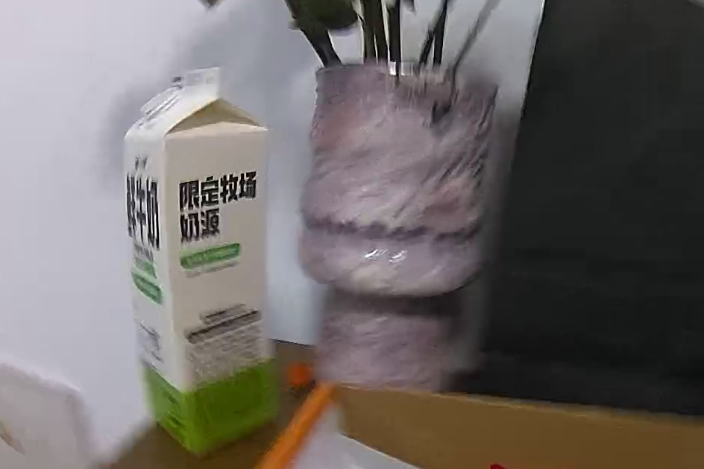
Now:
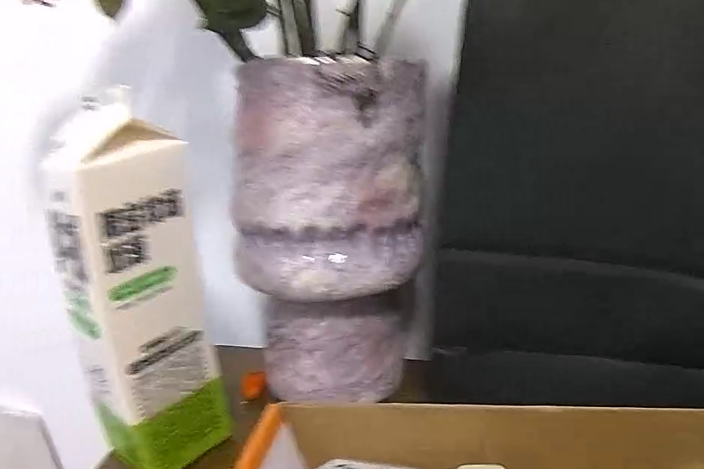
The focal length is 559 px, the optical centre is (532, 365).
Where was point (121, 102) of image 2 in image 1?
[211, 83]
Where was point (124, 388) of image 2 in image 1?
[181, 354]
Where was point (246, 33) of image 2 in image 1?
[333, 36]
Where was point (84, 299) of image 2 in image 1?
[151, 264]
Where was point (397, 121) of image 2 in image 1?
[468, 135]
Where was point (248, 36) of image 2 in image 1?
[334, 40]
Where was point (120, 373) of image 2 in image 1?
[178, 338]
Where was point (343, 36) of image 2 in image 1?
[423, 51]
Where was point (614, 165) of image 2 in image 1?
[666, 193]
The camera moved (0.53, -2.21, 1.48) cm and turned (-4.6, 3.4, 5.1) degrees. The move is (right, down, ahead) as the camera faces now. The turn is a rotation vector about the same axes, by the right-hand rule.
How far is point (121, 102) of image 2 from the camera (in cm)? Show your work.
Same point in image 1: (211, 83)
Lens distortion: too large to triangulate
Estimated depth ≈ 20.1 cm
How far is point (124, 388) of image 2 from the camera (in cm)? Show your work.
Same point in image 1: (181, 354)
Lens distortion: too large to triangulate
Estimated depth ≈ 24.9 cm
